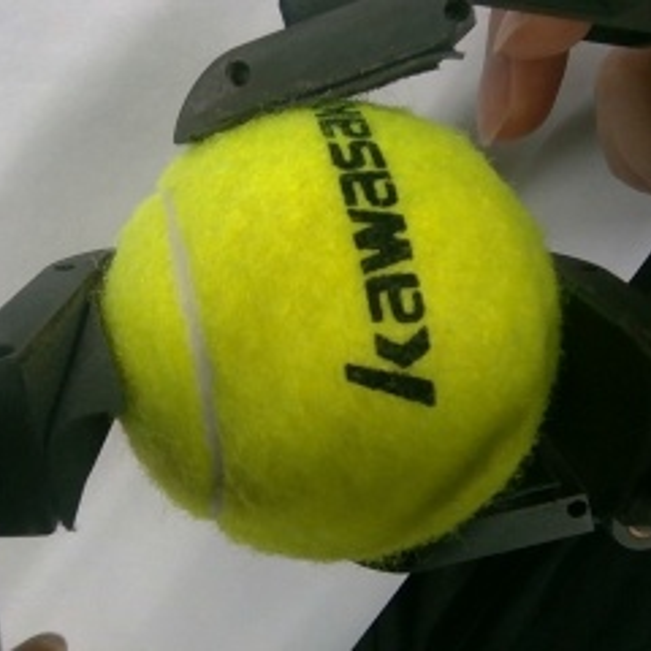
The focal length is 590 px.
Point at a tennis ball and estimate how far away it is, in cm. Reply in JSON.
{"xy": [329, 316], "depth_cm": 7.0}
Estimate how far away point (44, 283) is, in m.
0.094
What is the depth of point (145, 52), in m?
0.151
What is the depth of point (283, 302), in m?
0.072
